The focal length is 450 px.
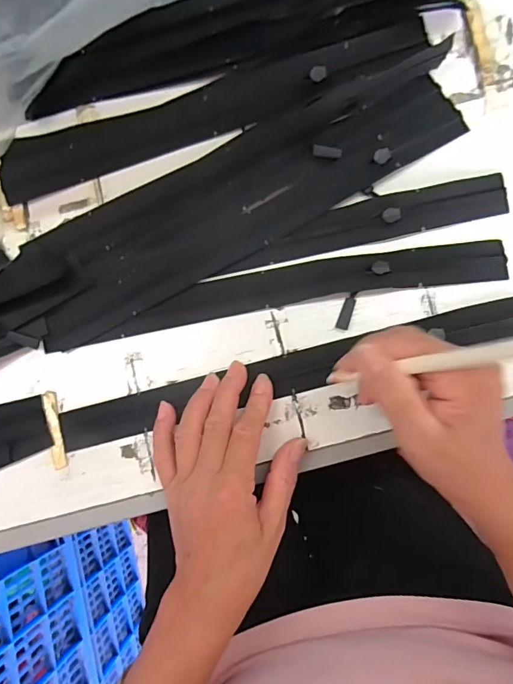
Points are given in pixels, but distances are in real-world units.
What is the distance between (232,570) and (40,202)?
316 mm

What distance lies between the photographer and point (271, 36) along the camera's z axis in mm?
368

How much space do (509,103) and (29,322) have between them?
40.4 centimetres

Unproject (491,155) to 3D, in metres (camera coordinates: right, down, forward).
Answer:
(0.176, -0.139, 0.353)

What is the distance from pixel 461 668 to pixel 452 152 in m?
0.38

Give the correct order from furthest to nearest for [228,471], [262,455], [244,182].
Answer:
[244,182], [262,455], [228,471]

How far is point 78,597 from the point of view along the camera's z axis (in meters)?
0.73

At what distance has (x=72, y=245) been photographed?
35.0cm

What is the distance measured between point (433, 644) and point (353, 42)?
1.524 feet

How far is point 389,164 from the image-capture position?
35.1 centimetres

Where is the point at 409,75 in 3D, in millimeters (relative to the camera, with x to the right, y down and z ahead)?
(116, -202, 360)

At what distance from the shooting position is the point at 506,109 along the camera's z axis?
0.36 metres

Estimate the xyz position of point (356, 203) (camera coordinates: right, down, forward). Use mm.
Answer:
(75, -103, 349)

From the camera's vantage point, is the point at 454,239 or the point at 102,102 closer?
the point at 454,239

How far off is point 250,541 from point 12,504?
0.19 metres

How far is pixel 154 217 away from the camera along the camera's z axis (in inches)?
14.04

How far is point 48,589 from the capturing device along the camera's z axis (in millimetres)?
676

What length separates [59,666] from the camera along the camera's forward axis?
2.131 feet

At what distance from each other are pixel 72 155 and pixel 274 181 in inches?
6.47

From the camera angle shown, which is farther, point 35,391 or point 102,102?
point 102,102

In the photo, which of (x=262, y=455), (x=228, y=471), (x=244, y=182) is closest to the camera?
(x=228, y=471)

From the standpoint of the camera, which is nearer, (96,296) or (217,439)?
(217,439)

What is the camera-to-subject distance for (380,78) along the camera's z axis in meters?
0.34
